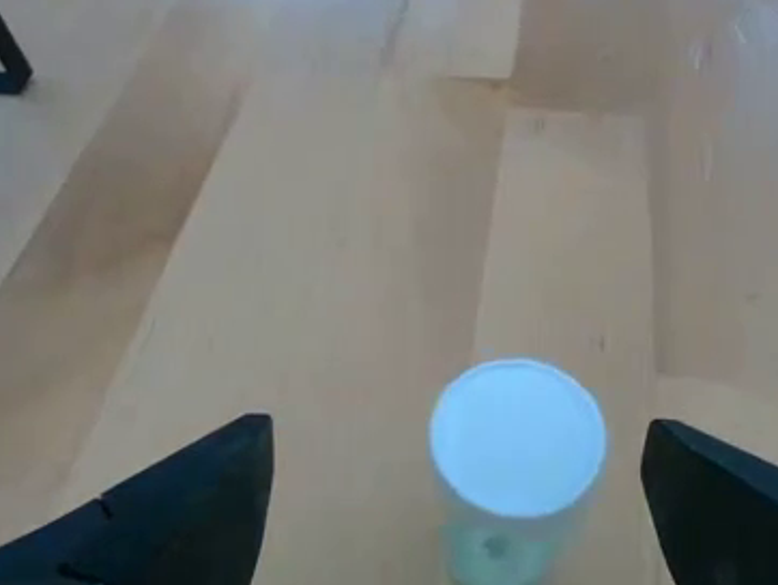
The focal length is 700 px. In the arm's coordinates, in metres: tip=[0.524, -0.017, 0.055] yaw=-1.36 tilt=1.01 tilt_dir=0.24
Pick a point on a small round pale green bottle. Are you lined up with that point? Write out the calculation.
Small round pale green bottle: pixel (512, 504)
Going straight down, the gripper lands at: (461, 454)
Gap right in the image ≈ 0.006 m
Gap up in the image ≈ -0.010 m
Image right, in the arm's axes = (cos(yaw), sin(yaw)) = (cos(-1.36), sin(-1.36)) = (0.209, -0.978)
Image up, in the arm's axes = (-sin(yaw), cos(yaw)) = (0.978, 0.209)
Move = gap right · image right + gap up · image up = 0.006 · (0.209, -0.978) + (-0.010) · (0.978, 0.209) = (-0.009, -0.008) m
Target = tip + move = (0.524, -0.017) + (-0.009, -0.008) = (0.515, -0.025) m
Distance to move = √((-0.009)² + (-0.008)²) = 0.012 m
Lined up (within 0.02 m)? 0.012 < 0.02, so yes
